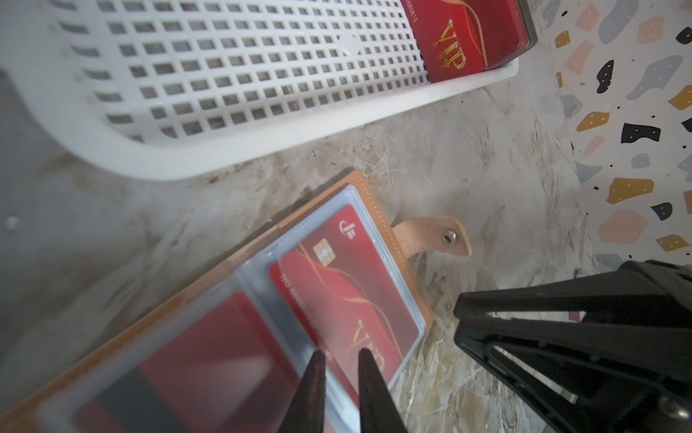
(1) Cropping steadily from the left border, which object starts losing pixels first: the small metal knob at (450, 238) or the red VIP credit card at (330, 277)?
(A) the red VIP credit card
(B) the small metal knob
Solution: A
(2) Would you be wrong to say the white slotted basket at (169, 89) is in neither the centre nor the right of the picture?
(A) yes
(B) no
Solution: B
(3) If a crop mistakenly cut the small metal knob at (450, 238) out of the photo, which half was removed, left or right?
(A) right
(B) left
Solution: A
(4) Was the camera aimed too far right to have the white slotted basket at (169, 89) centred?
(A) yes
(B) no
Solution: A
